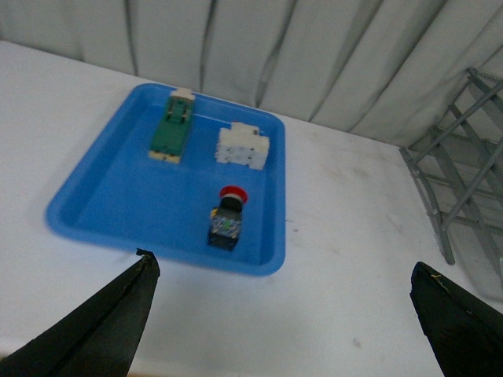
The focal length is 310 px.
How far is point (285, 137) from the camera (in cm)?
52.5
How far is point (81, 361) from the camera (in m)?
0.064
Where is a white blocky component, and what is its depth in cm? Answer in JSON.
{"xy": [241, 145], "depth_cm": 46.9}
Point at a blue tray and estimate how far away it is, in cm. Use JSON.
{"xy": [118, 210], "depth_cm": 38.2}
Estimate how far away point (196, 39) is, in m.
0.513
